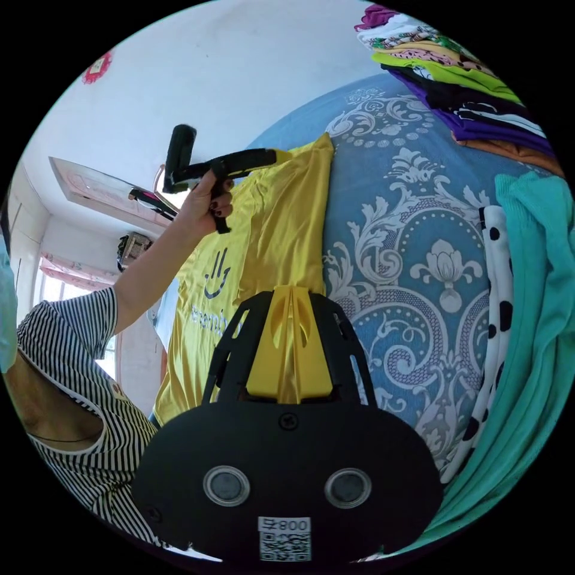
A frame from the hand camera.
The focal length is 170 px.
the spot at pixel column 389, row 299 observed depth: 151 millimetres
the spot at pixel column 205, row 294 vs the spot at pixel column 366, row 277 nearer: The spot at pixel column 366, row 277
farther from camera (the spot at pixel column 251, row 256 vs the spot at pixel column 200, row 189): The spot at pixel column 251, row 256
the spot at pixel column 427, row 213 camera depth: 134 millimetres
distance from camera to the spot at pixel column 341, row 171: 229 millimetres
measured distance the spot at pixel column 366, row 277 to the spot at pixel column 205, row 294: 447 millimetres
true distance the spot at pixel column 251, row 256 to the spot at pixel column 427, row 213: 299 millimetres
